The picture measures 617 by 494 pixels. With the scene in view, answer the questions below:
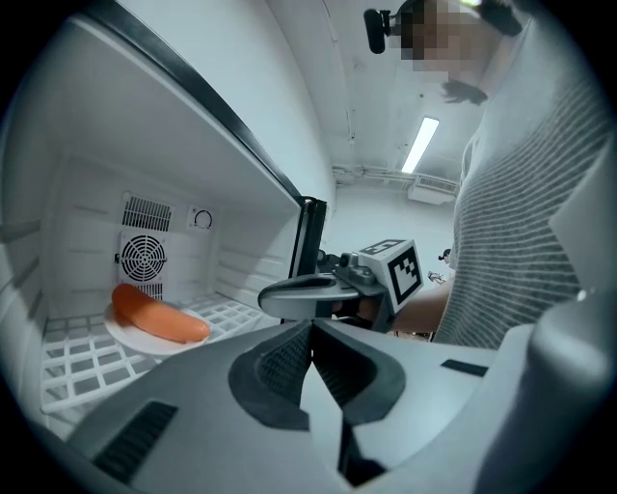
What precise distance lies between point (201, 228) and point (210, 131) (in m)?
0.260

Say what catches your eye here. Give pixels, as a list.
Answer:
- orange sausage-shaped food (160, 318)
- white plate (130, 341)

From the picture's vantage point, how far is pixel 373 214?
10.612 ft

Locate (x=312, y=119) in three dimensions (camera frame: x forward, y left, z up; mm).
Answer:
(1600, -42, 1737)

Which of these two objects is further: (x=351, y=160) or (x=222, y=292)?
(x=351, y=160)

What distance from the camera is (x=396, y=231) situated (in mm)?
3038

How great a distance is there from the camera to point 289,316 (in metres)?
0.137

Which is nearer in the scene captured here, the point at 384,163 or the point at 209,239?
the point at 209,239

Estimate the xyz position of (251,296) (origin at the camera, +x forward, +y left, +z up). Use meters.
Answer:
(0.298, 0.129, -0.109)

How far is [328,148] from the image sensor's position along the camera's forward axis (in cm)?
224.4

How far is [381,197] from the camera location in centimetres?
319.8

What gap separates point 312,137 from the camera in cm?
172.7

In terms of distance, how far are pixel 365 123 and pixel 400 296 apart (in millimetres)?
2332

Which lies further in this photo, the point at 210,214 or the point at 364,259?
the point at 210,214

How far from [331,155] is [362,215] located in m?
1.557

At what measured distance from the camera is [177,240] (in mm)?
234

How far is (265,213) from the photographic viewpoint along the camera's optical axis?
30.1cm

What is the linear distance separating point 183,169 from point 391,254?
0.276m
